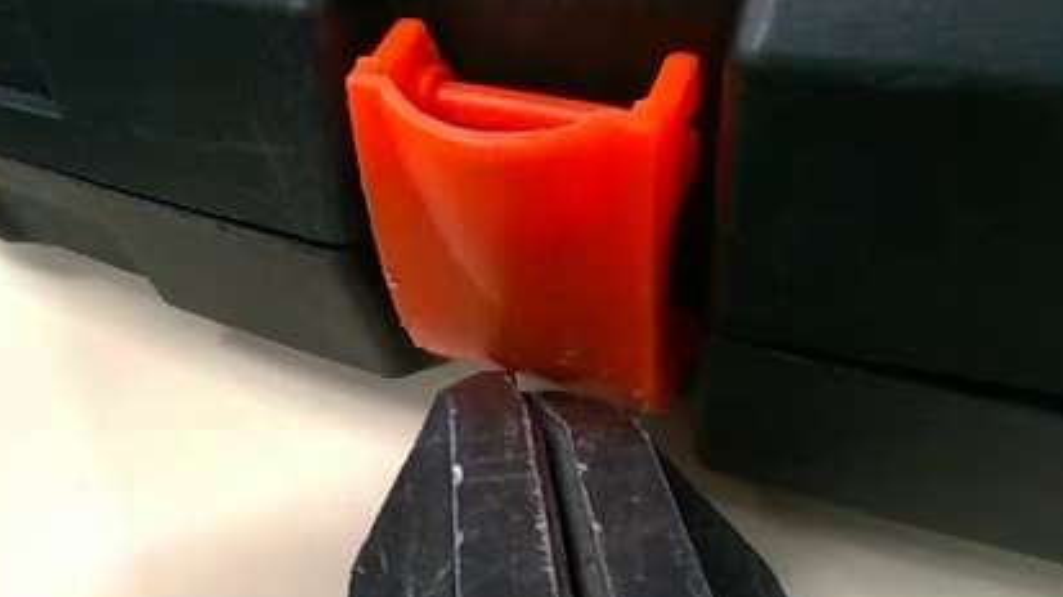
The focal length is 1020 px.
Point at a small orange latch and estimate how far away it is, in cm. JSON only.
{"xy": [526, 238], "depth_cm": 7.6}
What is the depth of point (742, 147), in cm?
7.0
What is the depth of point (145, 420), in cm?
12.4
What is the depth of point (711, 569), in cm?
6.8
